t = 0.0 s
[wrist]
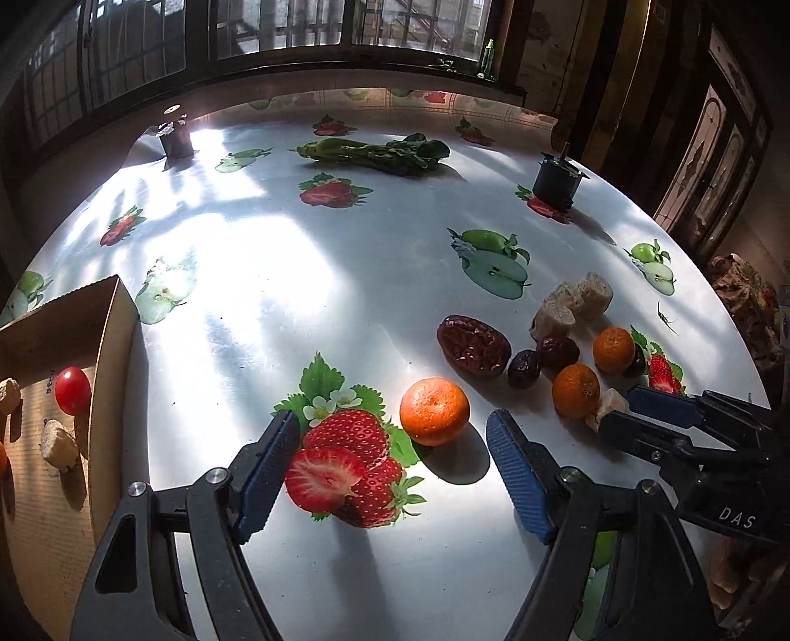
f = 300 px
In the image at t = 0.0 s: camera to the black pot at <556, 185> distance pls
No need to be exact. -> The range from the camera to the black pot at <556, 185> is 32 centimetres.
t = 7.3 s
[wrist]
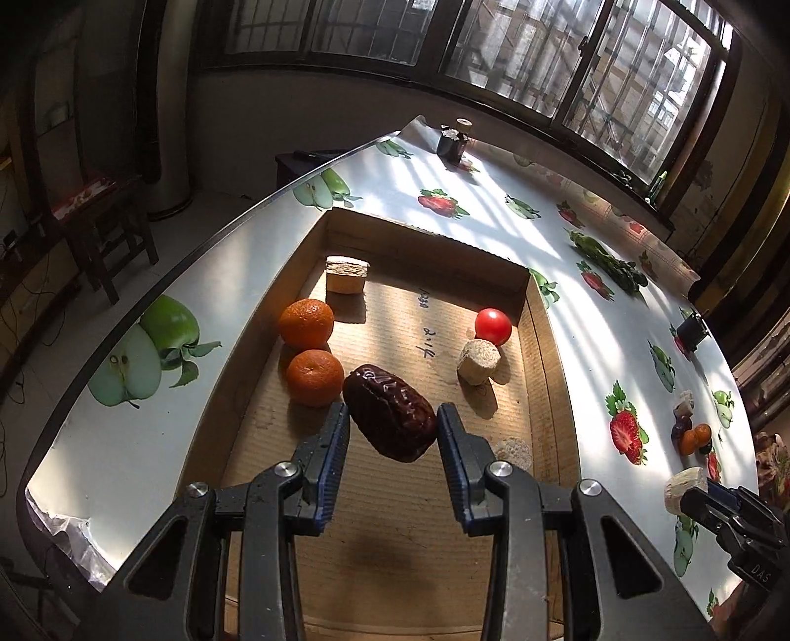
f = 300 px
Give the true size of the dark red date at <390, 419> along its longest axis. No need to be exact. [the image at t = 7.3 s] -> Measured along its longest side, the dark red date at <390, 419> is about 4 centimetres.
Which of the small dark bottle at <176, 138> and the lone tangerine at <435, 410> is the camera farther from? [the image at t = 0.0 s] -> For the small dark bottle at <176, 138> versus the lone tangerine at <435, 410>, the deeper object is the small dark bottle.
